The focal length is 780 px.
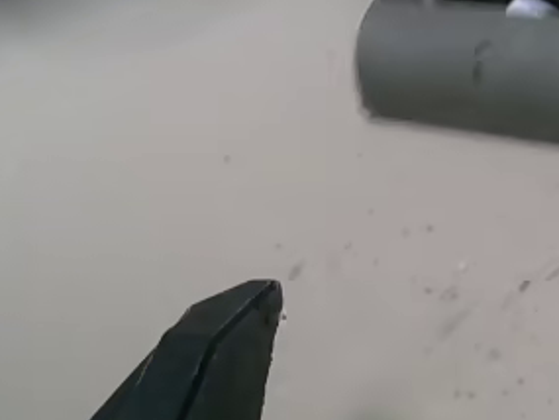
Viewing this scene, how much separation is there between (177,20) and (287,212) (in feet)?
0.320

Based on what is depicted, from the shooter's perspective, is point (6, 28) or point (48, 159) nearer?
point (48, 159)

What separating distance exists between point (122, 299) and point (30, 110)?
8.5cm

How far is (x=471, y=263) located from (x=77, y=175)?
112 mm

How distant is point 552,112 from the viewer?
18.5 cm

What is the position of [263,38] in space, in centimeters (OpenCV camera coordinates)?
(-0.4, -5.4, 24.7)

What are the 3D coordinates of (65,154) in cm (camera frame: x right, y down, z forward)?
(-5.9, -1.5, 22.9)

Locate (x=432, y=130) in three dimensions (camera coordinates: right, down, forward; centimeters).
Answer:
(4.2, -2.1, 20.4)

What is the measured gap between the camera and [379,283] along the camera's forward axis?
0.175 metres

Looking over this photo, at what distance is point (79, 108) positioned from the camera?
0.242 metres

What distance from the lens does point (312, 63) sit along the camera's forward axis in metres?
0.234

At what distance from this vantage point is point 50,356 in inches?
7.17

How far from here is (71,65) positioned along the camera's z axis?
0.844 feet

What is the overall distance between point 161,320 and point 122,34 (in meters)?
0.119

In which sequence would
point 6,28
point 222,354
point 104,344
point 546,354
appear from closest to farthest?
point 222,354 < point 546,354 < point 104,344 < point 6,28

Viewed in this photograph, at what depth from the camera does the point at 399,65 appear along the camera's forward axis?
19.8cm

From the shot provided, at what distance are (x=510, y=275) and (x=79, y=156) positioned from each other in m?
0.126

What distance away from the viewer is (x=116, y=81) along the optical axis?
9.73 inches

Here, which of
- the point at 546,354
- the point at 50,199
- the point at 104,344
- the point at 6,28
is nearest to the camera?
the point at 546,354

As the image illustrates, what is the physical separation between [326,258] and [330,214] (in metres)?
0.014

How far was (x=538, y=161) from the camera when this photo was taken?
0.620ft

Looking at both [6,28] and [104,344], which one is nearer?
[104,344]

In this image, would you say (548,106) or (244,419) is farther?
(548,106)
